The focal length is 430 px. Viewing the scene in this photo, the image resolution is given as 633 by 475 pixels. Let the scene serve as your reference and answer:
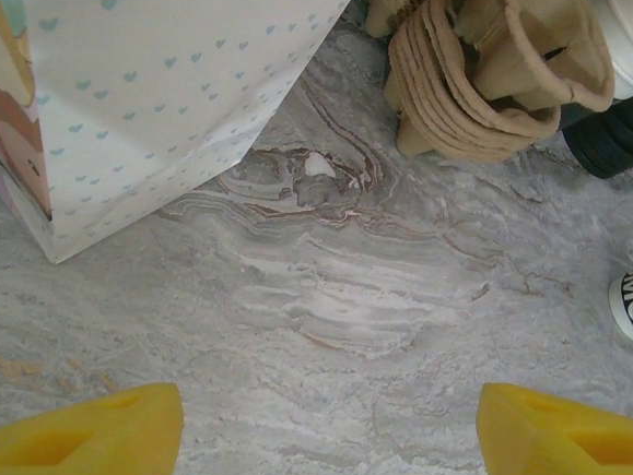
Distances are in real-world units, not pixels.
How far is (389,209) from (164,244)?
0.15m

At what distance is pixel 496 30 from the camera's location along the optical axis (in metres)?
0.23

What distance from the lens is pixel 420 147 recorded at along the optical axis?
304mm

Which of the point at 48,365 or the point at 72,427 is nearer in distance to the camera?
the point at 72,427

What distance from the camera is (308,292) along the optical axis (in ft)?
0.80

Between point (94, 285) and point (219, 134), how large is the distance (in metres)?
0.09

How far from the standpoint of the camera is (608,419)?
69mm

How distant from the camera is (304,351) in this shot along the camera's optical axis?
0.23 m

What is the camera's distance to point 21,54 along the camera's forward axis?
8.1cm

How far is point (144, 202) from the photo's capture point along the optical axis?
19.7cm

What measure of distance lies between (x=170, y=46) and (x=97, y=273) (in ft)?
0.42

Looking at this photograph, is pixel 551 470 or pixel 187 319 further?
pixel 187 319

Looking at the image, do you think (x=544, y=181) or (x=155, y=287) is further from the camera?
(x=544, y=181)

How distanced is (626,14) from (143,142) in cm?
30.0

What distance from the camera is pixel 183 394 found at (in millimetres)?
197

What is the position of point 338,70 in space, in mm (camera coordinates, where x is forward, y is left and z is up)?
(318, -16, 123)

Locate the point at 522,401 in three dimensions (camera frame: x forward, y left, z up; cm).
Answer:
(7.8, -3.8, -3.0)

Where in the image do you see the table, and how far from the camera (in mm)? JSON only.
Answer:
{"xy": [351, 312], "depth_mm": 252}
